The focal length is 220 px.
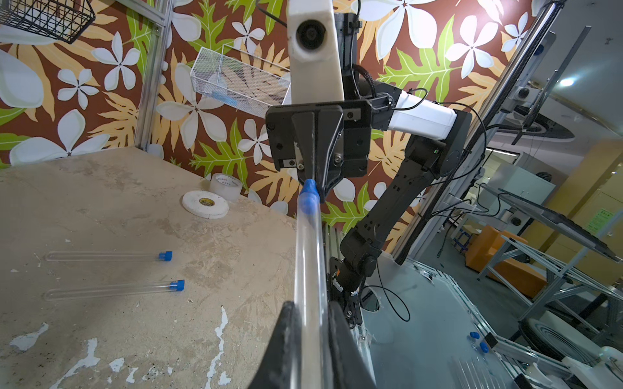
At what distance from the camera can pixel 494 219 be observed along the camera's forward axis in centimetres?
76.0

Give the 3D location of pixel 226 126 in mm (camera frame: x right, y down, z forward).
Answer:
(-294, -214, 766)

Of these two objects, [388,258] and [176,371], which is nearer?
[176,371]

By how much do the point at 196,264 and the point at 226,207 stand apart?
0.221 metres

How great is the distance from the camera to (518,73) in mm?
636

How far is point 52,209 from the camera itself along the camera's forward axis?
40.2 centimetres

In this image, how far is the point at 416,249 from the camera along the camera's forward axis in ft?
2.788

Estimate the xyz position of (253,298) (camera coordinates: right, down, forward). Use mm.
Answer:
(-111, 194, 426)

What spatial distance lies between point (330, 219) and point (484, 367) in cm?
55.7

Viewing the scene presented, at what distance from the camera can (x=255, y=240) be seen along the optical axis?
23.01 inches

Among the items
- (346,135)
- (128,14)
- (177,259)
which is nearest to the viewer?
(346,135)

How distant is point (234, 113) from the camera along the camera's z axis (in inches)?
29.55

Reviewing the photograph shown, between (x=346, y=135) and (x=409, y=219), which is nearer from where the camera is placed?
(x=346, y=135)

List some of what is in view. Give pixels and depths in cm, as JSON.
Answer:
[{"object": "test tube", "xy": [309, 262], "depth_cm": 10.5}]

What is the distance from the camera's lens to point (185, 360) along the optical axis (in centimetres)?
29.5

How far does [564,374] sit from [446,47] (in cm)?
94.9

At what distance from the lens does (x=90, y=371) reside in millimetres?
248

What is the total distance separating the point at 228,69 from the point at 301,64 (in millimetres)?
650
